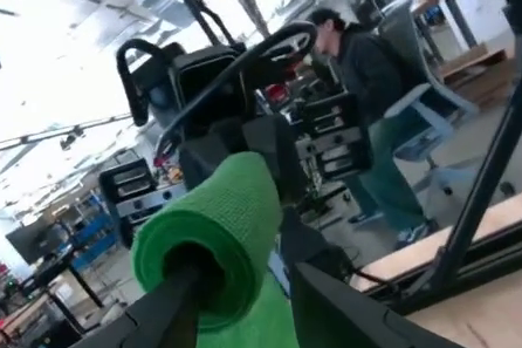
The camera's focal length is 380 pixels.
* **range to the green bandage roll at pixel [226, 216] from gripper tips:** 20 millimeters
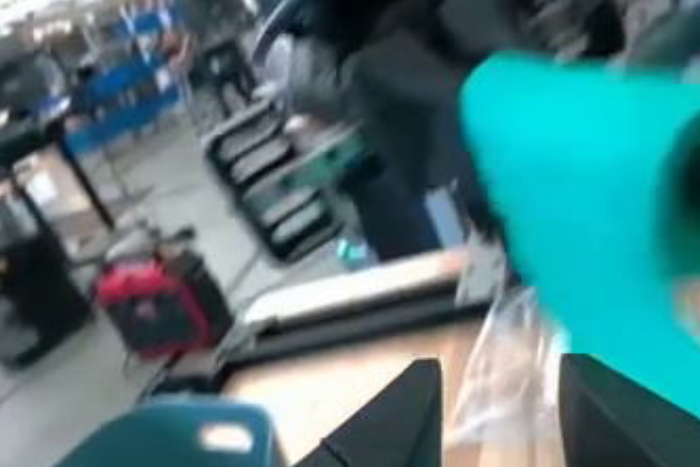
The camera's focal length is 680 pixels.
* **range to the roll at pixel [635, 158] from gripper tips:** 53 millimeters
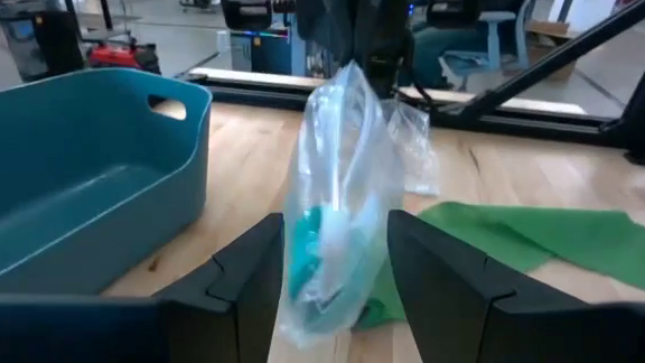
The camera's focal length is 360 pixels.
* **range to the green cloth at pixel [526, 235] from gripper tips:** 310 millimeters
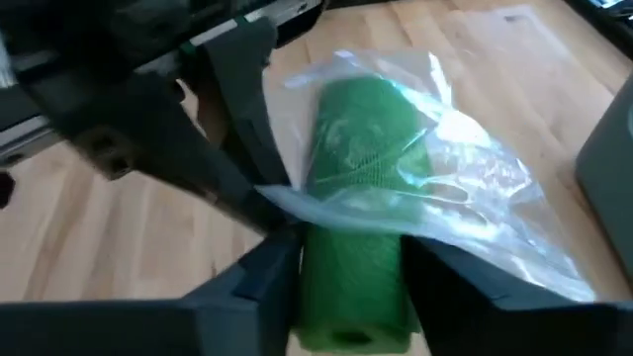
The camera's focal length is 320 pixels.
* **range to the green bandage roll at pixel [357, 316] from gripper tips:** 35 millimeters
